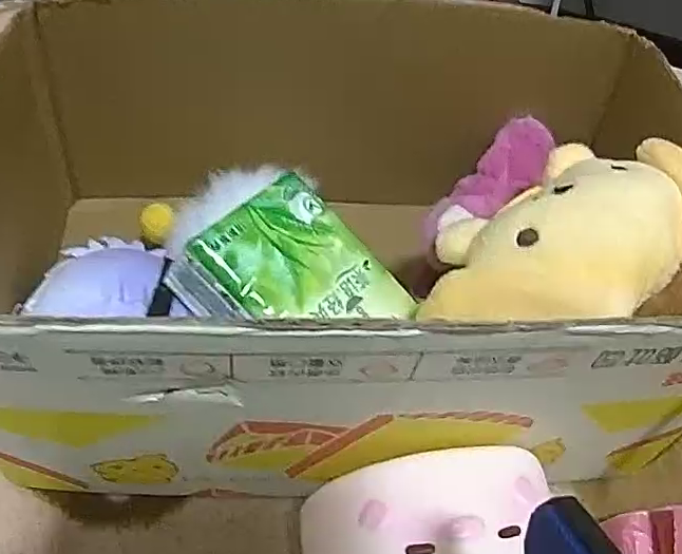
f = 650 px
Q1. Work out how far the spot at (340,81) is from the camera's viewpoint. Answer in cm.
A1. 25.3 centimeters.

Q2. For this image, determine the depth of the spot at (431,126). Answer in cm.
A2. About 27.3 centimeters.

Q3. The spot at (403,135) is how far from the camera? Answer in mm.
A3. Depth: 277 millimeters.

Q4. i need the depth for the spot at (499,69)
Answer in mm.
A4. About 253 millimeters.

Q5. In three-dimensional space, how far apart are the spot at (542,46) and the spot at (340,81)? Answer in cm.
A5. About 8.4 centimeters, straight-line.

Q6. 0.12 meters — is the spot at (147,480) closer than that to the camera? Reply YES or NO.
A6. NO

